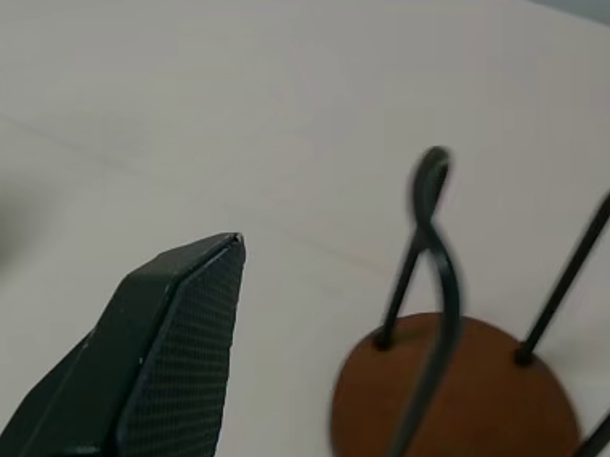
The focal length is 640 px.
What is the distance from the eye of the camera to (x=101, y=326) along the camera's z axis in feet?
0.24

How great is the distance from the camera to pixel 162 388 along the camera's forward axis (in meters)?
0.07

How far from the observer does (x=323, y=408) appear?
0.882 feet

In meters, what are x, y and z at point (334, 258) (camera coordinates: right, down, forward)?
(0.015, 0.015, 0.323)

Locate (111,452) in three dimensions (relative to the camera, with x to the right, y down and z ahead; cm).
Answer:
(-1.7, 2.0, 6.1)

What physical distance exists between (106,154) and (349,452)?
0.22 metres

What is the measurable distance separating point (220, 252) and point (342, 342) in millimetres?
205

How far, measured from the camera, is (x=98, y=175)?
356 millimetres

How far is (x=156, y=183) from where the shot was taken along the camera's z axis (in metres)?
0.35

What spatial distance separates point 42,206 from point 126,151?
5.6 centimetres

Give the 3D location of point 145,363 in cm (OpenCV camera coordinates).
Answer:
(-1.6, 1.4, 6.8)

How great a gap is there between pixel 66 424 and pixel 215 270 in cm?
3.1

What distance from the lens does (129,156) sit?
1.207 feet

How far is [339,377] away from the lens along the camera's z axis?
274 millimetres

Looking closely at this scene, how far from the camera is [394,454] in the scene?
22.2 cm

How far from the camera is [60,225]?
32.8 cm
